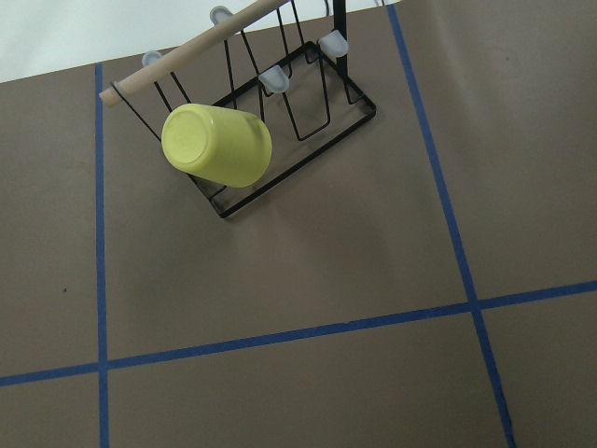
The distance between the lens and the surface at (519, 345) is 43.9 cm.
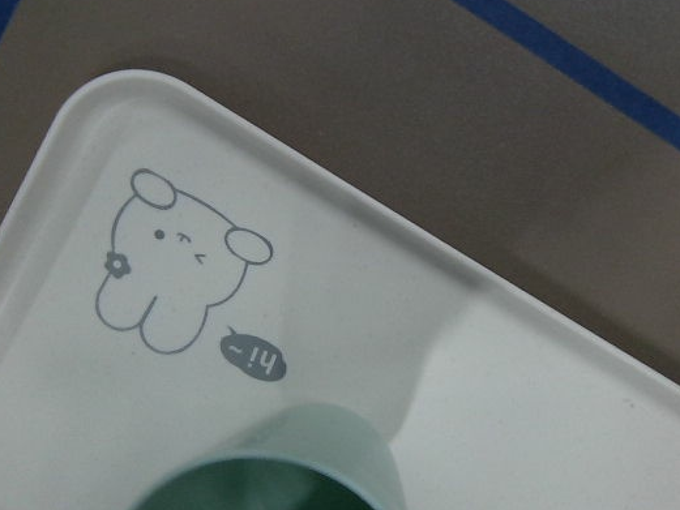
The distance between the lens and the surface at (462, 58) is 21.9 cm.
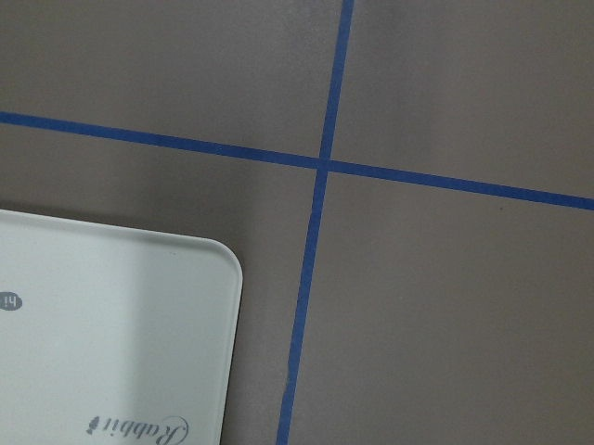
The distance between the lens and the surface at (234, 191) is 38.5 cm.
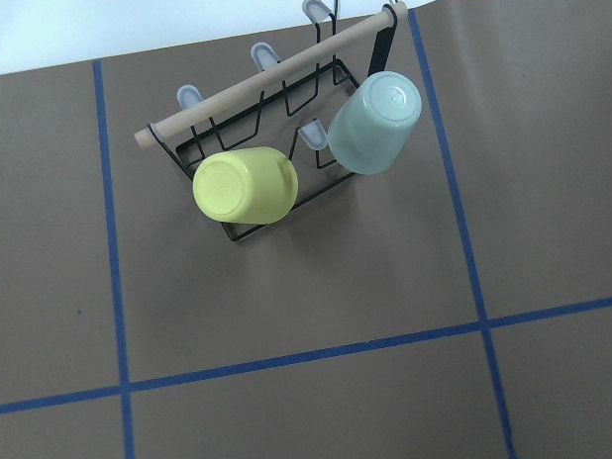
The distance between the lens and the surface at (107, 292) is 52.4 cm.
